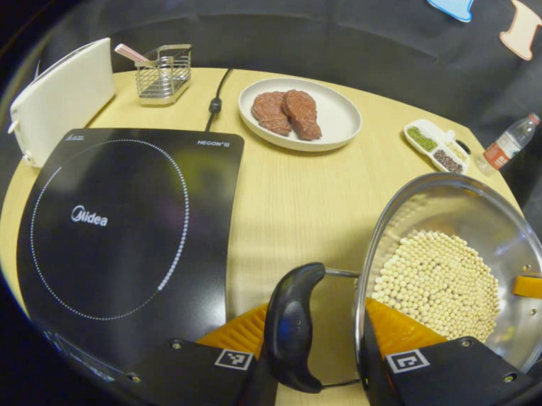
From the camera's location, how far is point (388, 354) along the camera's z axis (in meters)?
0.065

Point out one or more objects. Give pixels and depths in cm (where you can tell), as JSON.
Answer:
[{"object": "wire basket", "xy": [162, 72]}, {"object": "white board", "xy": [61, 100]}, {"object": "water bottle", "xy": [508, 143]}, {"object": "steel pot", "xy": [512, 231], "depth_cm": 15.3}, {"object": "black induction cooktop", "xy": [124, 231]}]

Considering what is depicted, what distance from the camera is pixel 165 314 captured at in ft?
0.462

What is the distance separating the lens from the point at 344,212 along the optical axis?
0.894ft

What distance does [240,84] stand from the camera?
430mm

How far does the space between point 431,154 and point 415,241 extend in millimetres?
286

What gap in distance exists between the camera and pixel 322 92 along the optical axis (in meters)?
0.408

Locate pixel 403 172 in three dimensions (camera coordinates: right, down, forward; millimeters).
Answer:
(221, -58, 333)

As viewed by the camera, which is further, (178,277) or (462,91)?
(462,91)

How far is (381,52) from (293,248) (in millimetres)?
581

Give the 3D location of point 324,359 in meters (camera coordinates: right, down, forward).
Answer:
(0.039, 0.174, 0.167)

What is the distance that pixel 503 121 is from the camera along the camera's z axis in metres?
0.468

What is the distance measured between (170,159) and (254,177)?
110mm

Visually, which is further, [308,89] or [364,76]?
[364,76]

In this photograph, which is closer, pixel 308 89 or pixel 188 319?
pixel 188 319

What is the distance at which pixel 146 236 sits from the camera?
0.175 meters

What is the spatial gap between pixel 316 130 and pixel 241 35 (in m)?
0.381

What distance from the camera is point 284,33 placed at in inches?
15.80
